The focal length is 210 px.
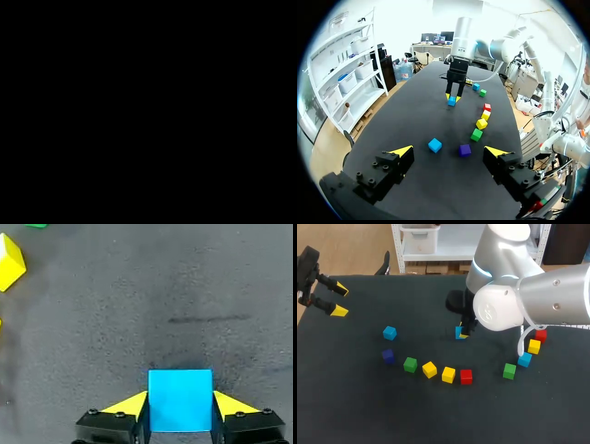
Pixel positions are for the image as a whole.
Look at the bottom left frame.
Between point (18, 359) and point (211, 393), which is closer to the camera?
point (211, 393)

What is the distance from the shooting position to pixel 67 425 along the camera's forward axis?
128mm

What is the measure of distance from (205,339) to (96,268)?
0.292 feet

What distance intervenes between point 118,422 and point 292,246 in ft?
0.55

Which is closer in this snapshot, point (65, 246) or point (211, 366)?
point (211, 366)

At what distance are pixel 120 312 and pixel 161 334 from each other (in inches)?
1.18

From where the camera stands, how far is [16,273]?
147 mm

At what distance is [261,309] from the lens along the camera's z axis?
0.12 m

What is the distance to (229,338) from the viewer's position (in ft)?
0.41

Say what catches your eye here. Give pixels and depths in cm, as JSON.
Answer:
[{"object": "light blue cube", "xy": [180, 400], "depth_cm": 9.2}]

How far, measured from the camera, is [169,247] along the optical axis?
139mm

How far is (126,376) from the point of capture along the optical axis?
0.13 m

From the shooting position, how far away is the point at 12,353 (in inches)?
5.64

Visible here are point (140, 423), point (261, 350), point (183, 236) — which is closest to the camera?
point (140, 423)

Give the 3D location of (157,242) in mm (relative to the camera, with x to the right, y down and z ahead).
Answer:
(6, -64, 141)

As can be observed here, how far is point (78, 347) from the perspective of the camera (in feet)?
0.45

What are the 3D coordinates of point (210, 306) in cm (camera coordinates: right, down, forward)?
(4.0, -1.7, 12.8)

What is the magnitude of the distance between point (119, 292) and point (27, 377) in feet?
0.30
